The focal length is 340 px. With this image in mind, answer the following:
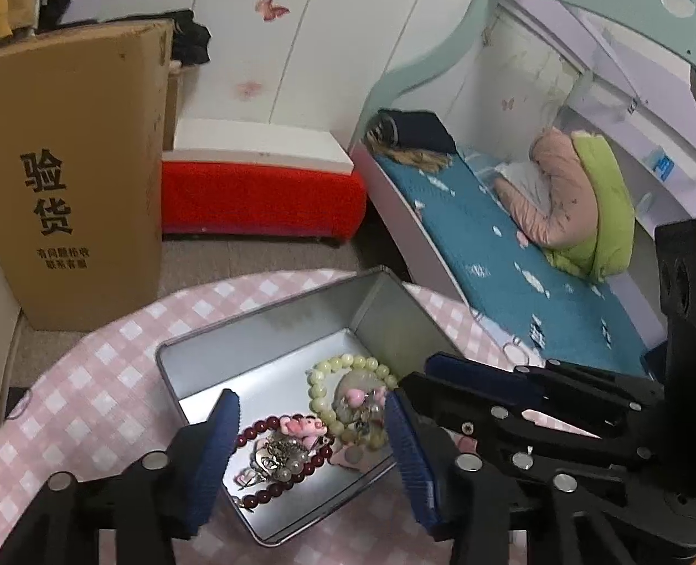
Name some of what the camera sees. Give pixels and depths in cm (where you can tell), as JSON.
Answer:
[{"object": "bed", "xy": [508, 249], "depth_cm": 113.7}, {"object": "silver tin", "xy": [258, 322], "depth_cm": 16.2}, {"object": "pale green bead bracelet", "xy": [341, 365]}, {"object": "dark red bead bracelet", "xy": [258, 429]}]

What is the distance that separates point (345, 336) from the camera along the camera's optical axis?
0.819 ft

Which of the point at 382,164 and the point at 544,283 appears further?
the point at 382,164

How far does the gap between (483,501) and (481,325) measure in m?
0.277

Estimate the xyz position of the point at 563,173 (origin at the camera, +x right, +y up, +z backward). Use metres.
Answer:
(0.911, 0.470, -1.180)

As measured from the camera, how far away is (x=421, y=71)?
4.139 ft

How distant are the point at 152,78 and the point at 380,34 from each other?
0.992m

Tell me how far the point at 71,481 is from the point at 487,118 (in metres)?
1.917

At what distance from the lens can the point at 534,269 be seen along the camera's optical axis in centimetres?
113.0

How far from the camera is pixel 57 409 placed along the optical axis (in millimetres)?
136

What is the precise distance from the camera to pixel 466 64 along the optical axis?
4.213 ft

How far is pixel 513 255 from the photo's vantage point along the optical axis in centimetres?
112.7

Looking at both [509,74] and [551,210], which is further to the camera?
[509,74]

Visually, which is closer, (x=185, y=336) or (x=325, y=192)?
(x=185, y=336)

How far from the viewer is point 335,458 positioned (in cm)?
18.2

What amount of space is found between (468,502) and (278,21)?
139.5cm

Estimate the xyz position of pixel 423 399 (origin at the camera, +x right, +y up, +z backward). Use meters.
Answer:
(0.033, -0.049, -0.137)

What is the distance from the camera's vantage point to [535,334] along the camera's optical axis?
85.6 cm
